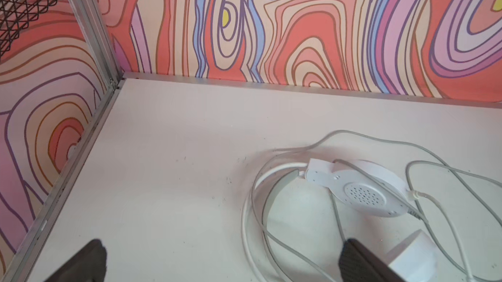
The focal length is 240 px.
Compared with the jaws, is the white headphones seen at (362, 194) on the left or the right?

right

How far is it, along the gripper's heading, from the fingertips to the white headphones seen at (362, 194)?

19.3cm

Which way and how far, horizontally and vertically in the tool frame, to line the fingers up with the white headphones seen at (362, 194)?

right: 19.8cm, then down: 15.5cm

